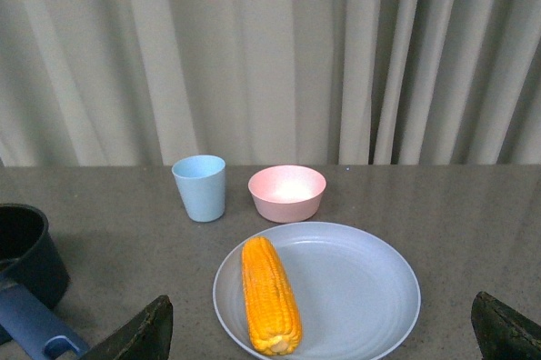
In the tool frame, the up-or-down offset from the tool line to the corn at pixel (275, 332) is 181mm down.
To be aimed dead at the pot handle, I should move in my camera view down.
Measured sideways from the fingers, the position of the corn is 22mm to the left.
The TCP must translate sideways to align with the pot handle, by 205mm to the left.
